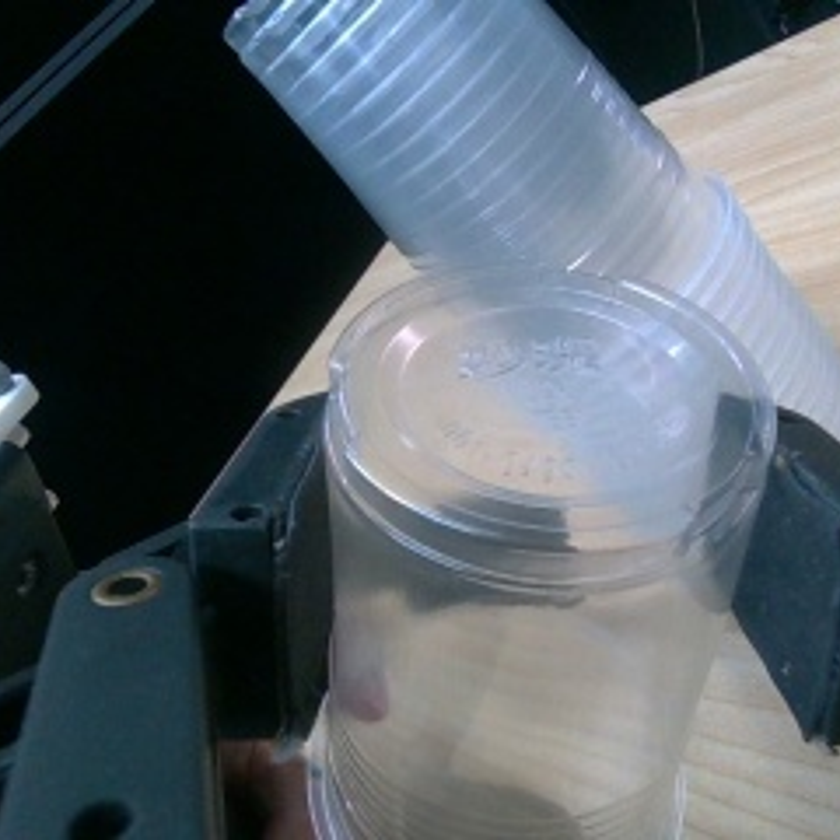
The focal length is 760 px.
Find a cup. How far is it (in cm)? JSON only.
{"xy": [551, 428], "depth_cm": 8.8}
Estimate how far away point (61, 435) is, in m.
0.84
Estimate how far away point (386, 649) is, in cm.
8.9
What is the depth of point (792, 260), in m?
0.29
